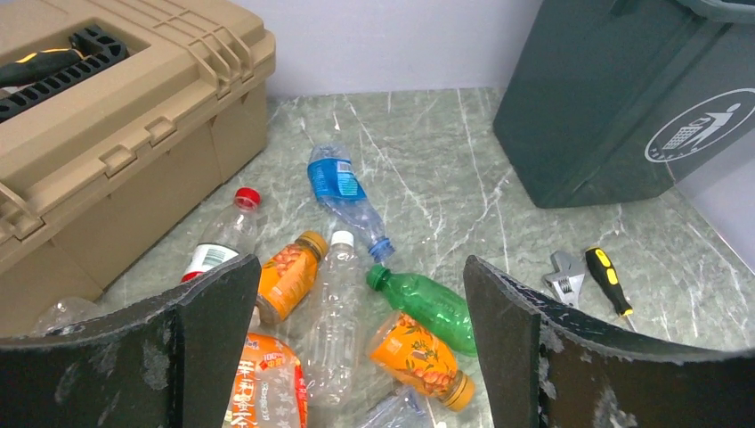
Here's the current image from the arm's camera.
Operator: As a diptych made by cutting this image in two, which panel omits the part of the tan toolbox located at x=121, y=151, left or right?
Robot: right
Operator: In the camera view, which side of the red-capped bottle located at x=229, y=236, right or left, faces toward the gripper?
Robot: right
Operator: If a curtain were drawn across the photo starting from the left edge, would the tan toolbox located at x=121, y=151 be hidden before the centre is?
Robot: yes
